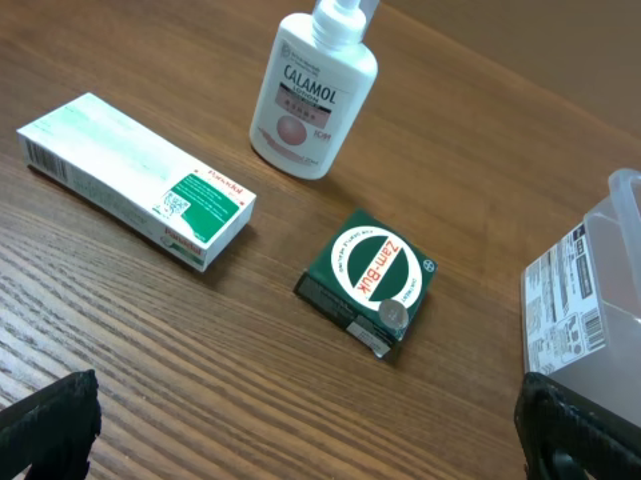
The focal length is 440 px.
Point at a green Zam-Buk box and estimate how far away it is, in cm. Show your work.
Position in the image: (365, 282)
Endpoints: (326, 247), (414, 316)
Size in the image = √((414 - 326)² + (316 - 247)²) = 112 px
True size ≈ 6.2 cm
Distance = focal length × true size / size in the image = 440 × 6.2 / 112 = 24.4 cm
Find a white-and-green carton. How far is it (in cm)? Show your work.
Position in the image: (88, 146)
Endpoints: (42, 117), (233, 236)
Size in the image = √((233 - 42)² + (236 - 117)²) = 225 px
True size ≈ 12.2 cm
Distance = focal length × true size / size in the image = 440 × 12.2 / 225 = 23.9 cm
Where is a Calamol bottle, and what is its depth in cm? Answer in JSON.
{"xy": [323, 66], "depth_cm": 23.9}
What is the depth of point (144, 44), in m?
0.34
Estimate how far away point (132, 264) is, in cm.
22.9
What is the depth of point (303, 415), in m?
0.21
